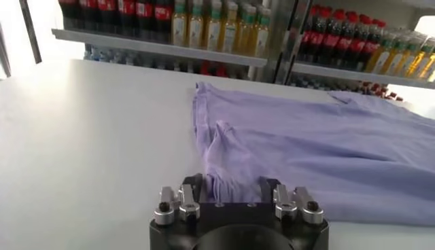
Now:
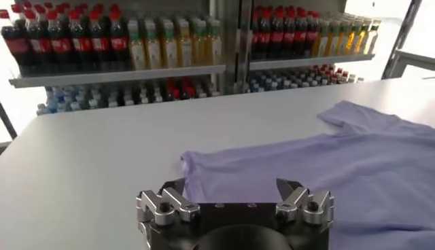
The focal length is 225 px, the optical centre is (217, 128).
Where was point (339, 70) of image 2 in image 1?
[392, 94]
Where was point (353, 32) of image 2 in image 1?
[422, 53]
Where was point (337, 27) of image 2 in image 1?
[404, 43]
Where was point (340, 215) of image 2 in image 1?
out of view
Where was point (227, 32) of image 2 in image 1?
[276, 25]
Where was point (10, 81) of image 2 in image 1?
[52, 30]
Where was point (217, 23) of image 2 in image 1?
[268, 12]
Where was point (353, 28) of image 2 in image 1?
[424, 48]
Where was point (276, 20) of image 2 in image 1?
[334, 22]
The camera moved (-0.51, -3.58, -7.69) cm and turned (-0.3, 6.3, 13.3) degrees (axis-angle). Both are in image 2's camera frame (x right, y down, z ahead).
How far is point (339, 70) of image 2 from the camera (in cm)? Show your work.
Same point in image 1: (392, 94)
Lens distortion: small
Corrected for the turn = (392, 94) rotated by (0.3, -6.3, -13.3) degrees = (344, 61)
Disparity in y = 61 − 70 = -9 px, too small to triangulate
Depth by eye ≈ 143.7 cm
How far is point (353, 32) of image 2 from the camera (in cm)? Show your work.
Same point in image 1: (422, 53)
Lens distortion: small
Corrected for the turn = (422, 53) rotated by (0.3, -6.3, -13.3) degrees = (361, 19)
Disparity in y = 19 − 32 = -13 px
Pixels from centre = 19 − 128 = -109 px
Depth = (focal length × move down − pixels from centre × move ahead) / disparity = (225 × (-3.58) − (-109) × (-7.69)) / (-13) = (-805.5 − 838.21) / (-13) = -1643.71 / (-13) = 126.4 cm
